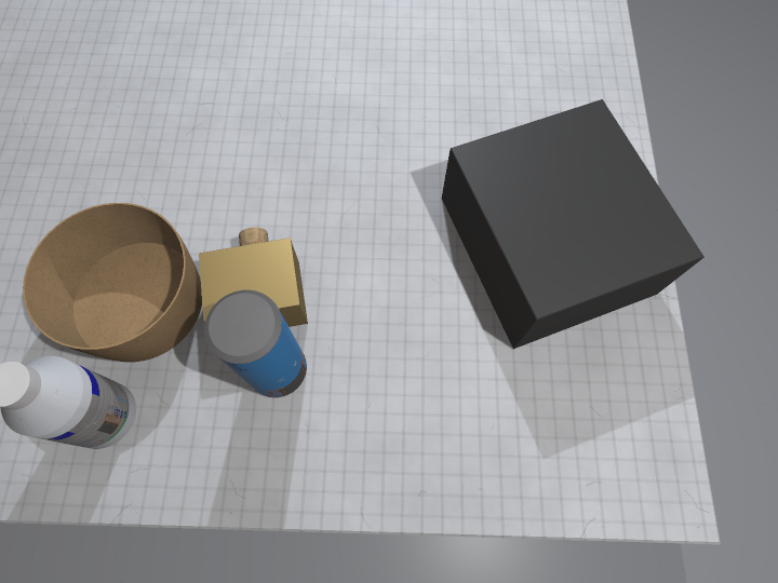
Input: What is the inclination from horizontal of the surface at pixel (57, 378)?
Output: Around 58°
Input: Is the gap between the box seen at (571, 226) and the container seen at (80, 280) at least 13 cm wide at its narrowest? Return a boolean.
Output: True
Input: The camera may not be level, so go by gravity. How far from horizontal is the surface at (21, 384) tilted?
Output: Around 1°
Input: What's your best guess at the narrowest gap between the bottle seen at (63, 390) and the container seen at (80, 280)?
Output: Around 1 cm
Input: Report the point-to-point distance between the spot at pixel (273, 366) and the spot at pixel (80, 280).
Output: Around 25 cm
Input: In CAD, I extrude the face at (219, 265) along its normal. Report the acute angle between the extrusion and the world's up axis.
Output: Around 0°
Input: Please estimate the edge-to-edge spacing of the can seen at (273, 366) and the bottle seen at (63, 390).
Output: Around 10 cm
